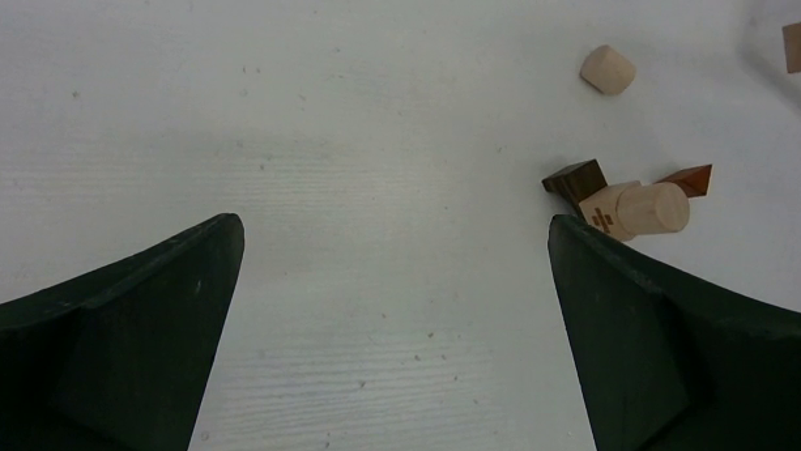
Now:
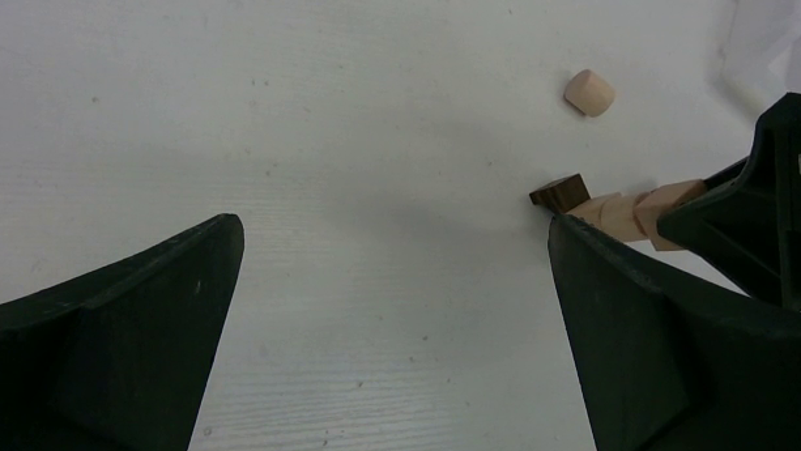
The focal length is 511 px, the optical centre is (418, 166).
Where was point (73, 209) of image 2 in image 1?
[58, 211]
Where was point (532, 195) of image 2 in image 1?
[545, 182]
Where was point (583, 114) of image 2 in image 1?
[601, 93]
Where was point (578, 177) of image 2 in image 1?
[594, 162]
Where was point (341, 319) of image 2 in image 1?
[342, 318]
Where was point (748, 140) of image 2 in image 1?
[780, 116]
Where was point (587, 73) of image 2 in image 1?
[605, 49]
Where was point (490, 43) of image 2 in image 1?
[500, 19]
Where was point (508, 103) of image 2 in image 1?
[520, 84]
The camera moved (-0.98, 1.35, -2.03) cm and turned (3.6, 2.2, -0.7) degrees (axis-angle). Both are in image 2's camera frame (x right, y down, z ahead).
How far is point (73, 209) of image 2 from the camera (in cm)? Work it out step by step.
In image 1: (58, 211)
Lens distortion: small
Corrected for the turn = (58, 211) rotated by (-3.6, -2.2, 0.7) degrees = (24, 241)
Shift in x = 24 - 73 = -49 px
Pixels from centre = 24 - 418 = -394 px
Depth = (focal length · move right - pixels from centre · move ahead) / shift = (511 · (-0.98) - (-394) · (-2.03)) / (-49) = (-500.78 - 799.82) / (-49) = -1300.6 / (-49) = 26.5 cm
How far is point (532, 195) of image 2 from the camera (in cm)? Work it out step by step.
In image 1: (545, 182)
Lens distortion: small
Corrected for the turn = (545, 182) rotated by (-3.6, -2.2, 0.7) degrees = (524, 215)
Shift in y = 215 - 195 = 20 px
Pixels from centre = 215 - 166 = 49 px
Depth = (focal length · move down - pixels from centre · move ahead) / shift = (511 · 1.35 - 49 · (-2.03)) / 20 = (689.85 - (-99.47)) / 20 = 789.32 / 20 = 39.5 cm
